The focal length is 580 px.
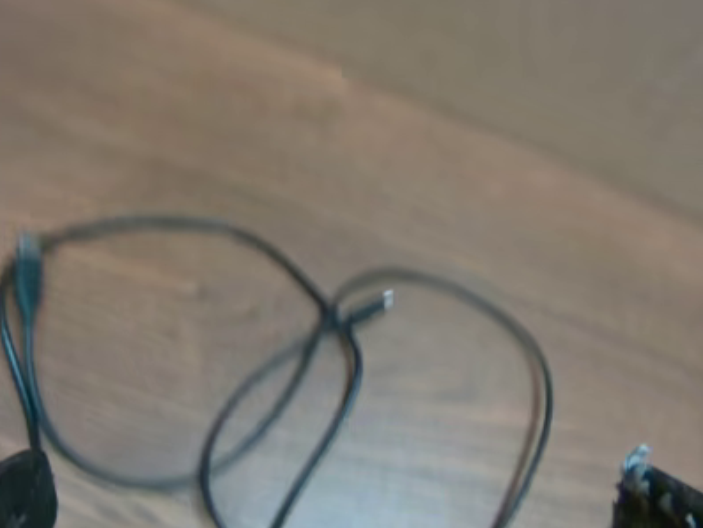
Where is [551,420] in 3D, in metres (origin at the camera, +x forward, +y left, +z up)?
(0.367, -0.128, -0.101)

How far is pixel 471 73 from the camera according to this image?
1.587 ft

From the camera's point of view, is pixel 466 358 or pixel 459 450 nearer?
pixel 459 450

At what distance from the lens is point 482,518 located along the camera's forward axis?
319 mm

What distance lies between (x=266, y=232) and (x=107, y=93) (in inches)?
6.43

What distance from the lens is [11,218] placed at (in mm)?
344

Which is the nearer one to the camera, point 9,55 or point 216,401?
point 216,401

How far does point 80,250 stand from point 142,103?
0.450ft

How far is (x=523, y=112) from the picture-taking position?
0.499m

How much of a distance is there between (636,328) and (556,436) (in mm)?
127

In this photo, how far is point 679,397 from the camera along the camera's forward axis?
40.7 centimetres

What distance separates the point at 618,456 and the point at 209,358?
26.6 centimetres

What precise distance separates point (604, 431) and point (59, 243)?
0.365 m

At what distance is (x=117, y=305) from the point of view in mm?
331

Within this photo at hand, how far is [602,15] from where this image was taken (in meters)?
0.424

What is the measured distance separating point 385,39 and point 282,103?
0.101m

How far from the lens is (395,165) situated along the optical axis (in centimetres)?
46.2

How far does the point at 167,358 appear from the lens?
1.056 ft

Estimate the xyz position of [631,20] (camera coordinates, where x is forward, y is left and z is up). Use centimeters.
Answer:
(42.2, -20.2, 17.6)

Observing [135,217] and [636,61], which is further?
[636,61]

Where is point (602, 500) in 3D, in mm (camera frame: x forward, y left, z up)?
(346, -153, -144)

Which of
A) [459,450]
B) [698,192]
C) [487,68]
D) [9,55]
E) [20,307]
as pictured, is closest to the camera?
[20,307]

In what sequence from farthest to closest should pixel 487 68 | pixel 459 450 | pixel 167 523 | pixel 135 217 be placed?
pixel 487 68
pixel 135 217
pixel 459 450
pixel 167 523
